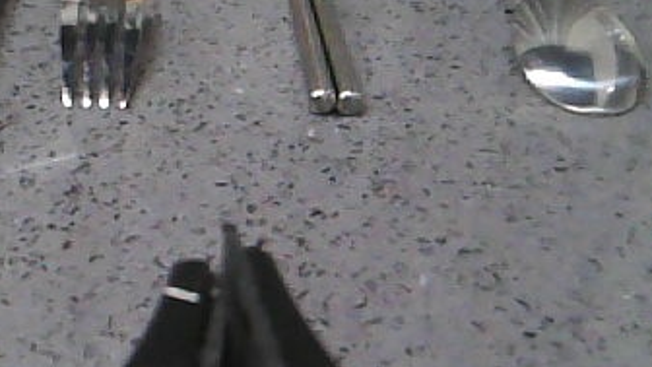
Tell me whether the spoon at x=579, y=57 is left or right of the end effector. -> right
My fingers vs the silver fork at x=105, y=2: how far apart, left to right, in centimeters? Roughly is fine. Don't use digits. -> left by three centimetres
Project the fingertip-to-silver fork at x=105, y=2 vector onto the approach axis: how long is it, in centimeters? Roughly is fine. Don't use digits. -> sixteen centimetres
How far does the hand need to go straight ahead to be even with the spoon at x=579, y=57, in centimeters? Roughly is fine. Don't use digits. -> sixteen centimetres
